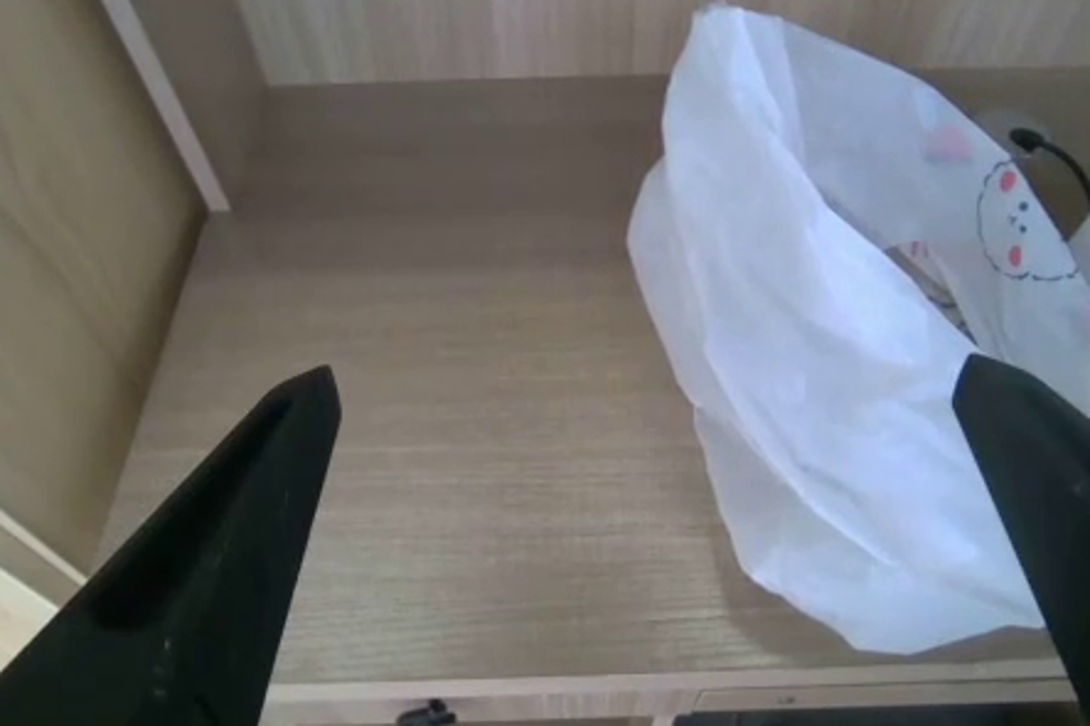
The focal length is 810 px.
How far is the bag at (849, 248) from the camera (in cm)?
38.2
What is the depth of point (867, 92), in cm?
47.2
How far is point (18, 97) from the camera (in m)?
0.395
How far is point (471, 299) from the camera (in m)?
0.512
